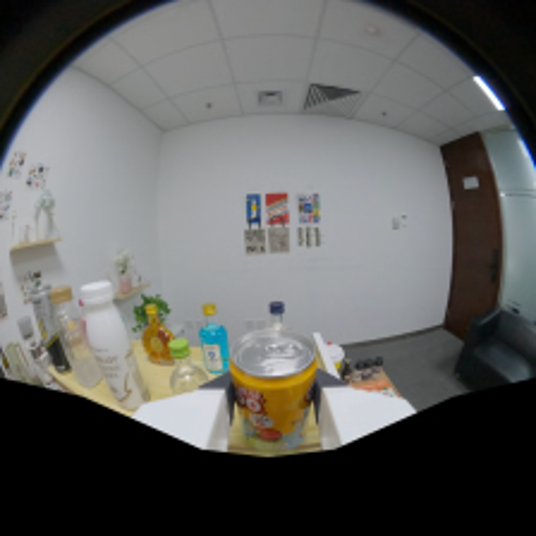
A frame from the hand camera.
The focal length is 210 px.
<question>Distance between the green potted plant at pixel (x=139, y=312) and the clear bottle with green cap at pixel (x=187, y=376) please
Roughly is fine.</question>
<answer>56 inches.</answer>
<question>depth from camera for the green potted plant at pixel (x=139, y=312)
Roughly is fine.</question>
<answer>51 inches.</answer>
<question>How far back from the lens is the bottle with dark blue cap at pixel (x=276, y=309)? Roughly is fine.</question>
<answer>10 inches.</answer>
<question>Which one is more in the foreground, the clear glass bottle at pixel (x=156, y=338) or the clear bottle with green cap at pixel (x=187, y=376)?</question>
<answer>The clear bottle with green cap.</answer>
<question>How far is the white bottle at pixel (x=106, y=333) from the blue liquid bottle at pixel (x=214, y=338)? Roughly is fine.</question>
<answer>5 inches.</answer>
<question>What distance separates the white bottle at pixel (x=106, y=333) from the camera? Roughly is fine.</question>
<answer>6 inches.</answer>
